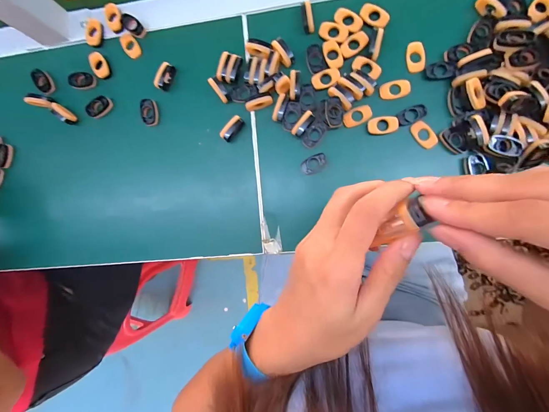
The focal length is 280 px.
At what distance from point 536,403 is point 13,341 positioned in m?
0.659

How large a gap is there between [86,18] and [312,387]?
19.67 inches

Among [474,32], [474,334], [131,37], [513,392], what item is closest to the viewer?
[513,392]

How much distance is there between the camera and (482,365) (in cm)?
18.9

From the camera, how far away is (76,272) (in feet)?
1.745

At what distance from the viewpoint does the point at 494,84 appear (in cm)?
29.0

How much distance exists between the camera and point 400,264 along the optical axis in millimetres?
167

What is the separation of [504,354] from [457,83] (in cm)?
26.2

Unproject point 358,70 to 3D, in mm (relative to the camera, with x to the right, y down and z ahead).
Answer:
(94, -152, 312)

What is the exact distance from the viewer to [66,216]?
0.455 m

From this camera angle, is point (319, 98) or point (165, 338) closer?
point (319, 98)

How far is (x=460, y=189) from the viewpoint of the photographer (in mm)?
145

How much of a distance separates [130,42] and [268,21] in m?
0.181

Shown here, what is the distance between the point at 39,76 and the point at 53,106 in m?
0.053

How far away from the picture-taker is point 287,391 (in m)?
0.200

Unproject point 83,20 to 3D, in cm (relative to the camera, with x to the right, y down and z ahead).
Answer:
(-25.4, -24.7, 36.8)

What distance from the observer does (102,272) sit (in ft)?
1.829

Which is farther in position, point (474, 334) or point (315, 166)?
point (315, 166)

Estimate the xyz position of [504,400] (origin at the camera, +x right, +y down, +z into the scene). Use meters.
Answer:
(0.141, 0.119, 0.169)

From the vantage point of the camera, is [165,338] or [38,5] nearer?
[38,5]

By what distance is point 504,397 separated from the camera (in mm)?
170

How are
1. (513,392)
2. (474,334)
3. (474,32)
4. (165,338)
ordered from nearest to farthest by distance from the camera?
(513,392) → (474,334) → (474,32) → (165,338)
